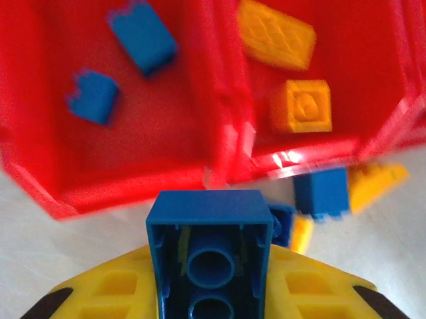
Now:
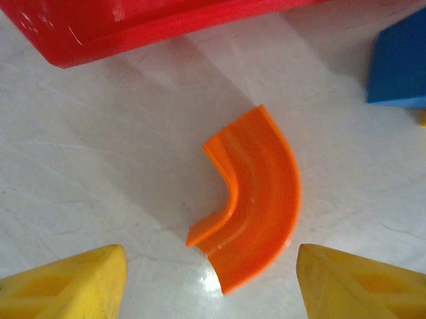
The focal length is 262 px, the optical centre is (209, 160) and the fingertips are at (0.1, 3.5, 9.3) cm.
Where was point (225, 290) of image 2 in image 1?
out of view
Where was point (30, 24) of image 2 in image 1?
[40, 199]
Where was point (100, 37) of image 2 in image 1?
[85, 207]
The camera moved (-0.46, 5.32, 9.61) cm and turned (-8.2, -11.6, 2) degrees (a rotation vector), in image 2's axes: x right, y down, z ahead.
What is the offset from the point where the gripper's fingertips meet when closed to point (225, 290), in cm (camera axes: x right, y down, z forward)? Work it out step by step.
Same point in image 1: out of view, so can't triangulate
Depth by eye ≈ 12.3 cm
Right of the camera = (x − centre x) × depth ÷ focal length = (225 − 209) × 12.3 ÷ 262 = 0.8 cm
Down from the camera = (y − centre y) × depth ÷ focal length = (290 − 160) × 12.3 ÷ 262 = 6.1 cm
From the fingertips = (right, down, depth) − fingertips = (0.8, 6.1, 12.3) − (0.1, 3.5, 9.3) = (0.7, 2.6, 3.0) cm
Would closing now pinch that exact spot? no
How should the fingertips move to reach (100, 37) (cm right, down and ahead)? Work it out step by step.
Same point in image 1: (85, 207)
Lens distortion: small
Corrected for the turn = (85, 207) rotated by (8.2, 11.6, -2) degrees = (147, 170)
Disparity in y = 170 − 37 = 133 px
Pixels from centre = 170 − 160 = 10 px
Depth = (focal length × move down − pixels from centre × move ahead) ÷ disparity = (262 × 5.32 − 10 × 9.61) ÷ 133 = (1393.84 − 96.1) ÷ 133 = 1297.74 ÷ 133 = 9.8 cm
Right of the camera = (x − centre x) × depth ÷ focal length = (100 − 209) × 9.8 ÷ 262 = -4.1 cm
Down from the camera = (y − centre y) × depth ÷ focal length = (37 − 160) × 9.8 ÷ 262 = -4.6 cm
From the fingertips = (right, down, depth) − fingertips = (-4.1, -4.6, 9.8) − (0.1, 3.5, 9.3) = (-4.2, -8.1, 0.5) cm
Would closing now pinch that exact spot? no
